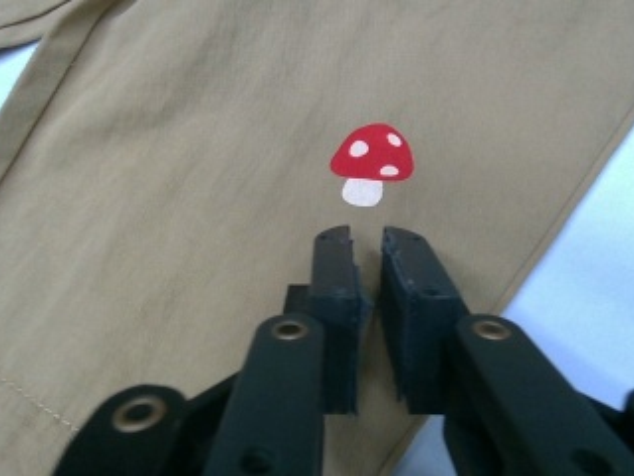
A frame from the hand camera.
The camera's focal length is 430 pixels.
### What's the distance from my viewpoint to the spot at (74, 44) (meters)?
About 0.151 m from the camera.

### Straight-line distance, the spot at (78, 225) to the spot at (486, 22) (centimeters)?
It's about 14.3 cm.

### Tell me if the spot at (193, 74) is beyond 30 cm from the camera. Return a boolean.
false

